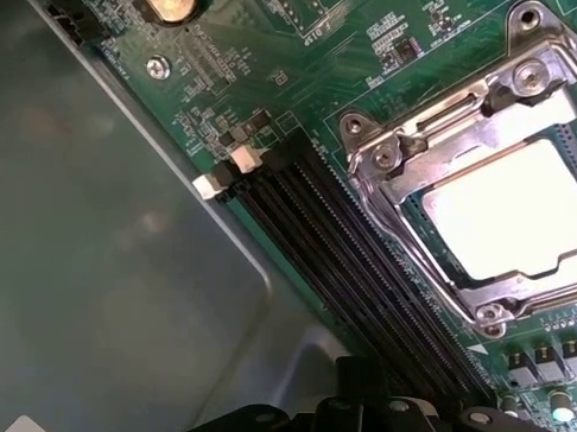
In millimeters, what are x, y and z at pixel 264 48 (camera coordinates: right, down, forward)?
(-7, -51, 147)

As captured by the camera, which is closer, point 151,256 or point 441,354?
point 151,256

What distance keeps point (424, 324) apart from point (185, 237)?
3.85 inches

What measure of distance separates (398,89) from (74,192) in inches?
3.99

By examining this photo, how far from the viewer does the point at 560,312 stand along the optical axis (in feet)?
0.51

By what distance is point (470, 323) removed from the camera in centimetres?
16.9

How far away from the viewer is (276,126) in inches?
6.28

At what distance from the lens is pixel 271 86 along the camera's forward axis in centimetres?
15.2

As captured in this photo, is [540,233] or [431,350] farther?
[431,350]

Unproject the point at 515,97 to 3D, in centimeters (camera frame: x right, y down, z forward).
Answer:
(6.0, -3.1, 12.1)

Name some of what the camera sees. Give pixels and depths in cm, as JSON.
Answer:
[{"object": "black memory sticks", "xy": [344, 245], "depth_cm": 17.1}, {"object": "thin metal lever rod", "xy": [431, 278], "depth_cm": 16.3}, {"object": "cpu cover", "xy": [414, 144], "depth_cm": 13.9}]

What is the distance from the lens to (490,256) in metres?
0.15

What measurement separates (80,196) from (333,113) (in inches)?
3.21

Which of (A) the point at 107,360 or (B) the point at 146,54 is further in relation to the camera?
(B) the point at 146,54

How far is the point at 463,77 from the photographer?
0.13m

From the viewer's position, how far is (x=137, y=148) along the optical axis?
16.9cm

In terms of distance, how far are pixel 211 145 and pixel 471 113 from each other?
91 millimetres

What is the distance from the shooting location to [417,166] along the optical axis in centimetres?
14.1
